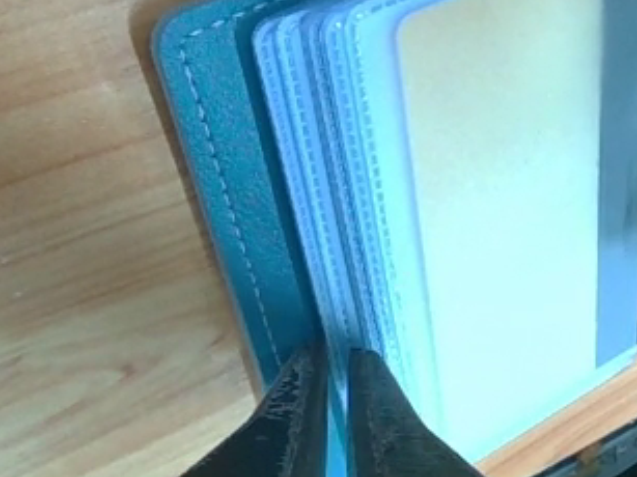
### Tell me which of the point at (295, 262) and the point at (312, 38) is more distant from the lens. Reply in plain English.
Of the point at (295, 262) and the point at (312, 38), the more remote from the camera is the point at (295, 262).

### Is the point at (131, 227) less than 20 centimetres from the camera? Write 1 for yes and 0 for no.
1

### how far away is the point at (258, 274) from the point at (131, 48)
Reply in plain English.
The point at (131, 48) and the point at (258, 274) sit about 3.9 centimetres from each other.

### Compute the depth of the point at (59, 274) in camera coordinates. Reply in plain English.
The point at (59, 274) appears at a camera distance of 12.8 centimetres.

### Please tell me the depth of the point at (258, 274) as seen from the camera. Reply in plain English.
The point at (258, 274) lies at roughly 13.7 centimetres from the camera.

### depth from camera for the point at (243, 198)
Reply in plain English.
The point at (243, 198) appears at a camera distance of 13.0 centimetres.

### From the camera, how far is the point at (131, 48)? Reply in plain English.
The camera depth at the point at (131, 48) is 11.8 centimetres.

